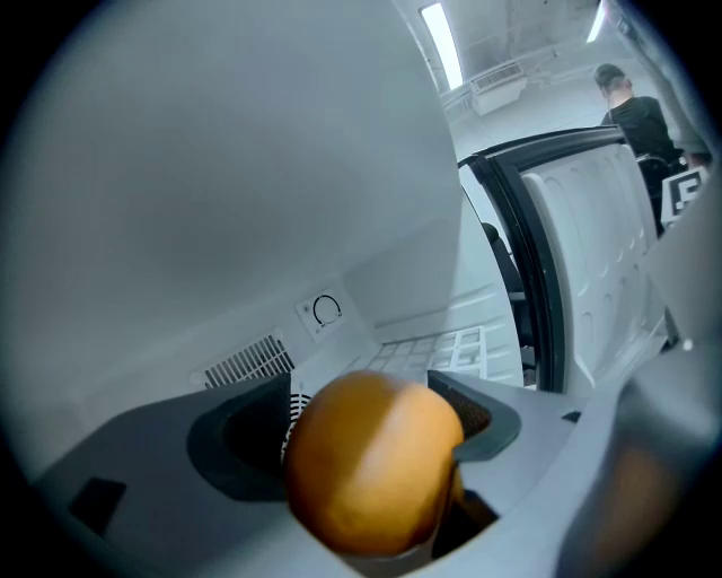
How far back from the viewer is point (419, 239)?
0.615ft

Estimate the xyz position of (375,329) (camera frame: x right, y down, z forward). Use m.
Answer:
(0.018, 0.063, 0.265)

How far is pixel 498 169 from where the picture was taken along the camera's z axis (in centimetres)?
12.4

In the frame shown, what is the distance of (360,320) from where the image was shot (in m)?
0.269

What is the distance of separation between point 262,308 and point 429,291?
0.641ft

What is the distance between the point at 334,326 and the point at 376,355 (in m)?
0.083

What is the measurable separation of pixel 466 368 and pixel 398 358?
0.314 ft

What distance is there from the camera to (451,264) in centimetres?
17.9

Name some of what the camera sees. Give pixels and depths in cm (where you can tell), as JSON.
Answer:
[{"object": "orange", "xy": [371, 475]}, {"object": "slatted vent", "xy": [251, 362], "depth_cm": 14.5}, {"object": "round dial", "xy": [326, 312], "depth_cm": 23.4}]

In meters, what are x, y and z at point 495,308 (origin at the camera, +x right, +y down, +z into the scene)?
(0.153, 0.022, 0.168)

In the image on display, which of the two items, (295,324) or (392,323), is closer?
(295,324)

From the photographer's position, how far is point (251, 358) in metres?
0.146

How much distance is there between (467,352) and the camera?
0.502ft

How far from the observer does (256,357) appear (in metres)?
0.151

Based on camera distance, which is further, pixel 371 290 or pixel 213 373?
pixel 371 290

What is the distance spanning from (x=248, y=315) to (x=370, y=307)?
16.4cm

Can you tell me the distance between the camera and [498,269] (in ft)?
0.517
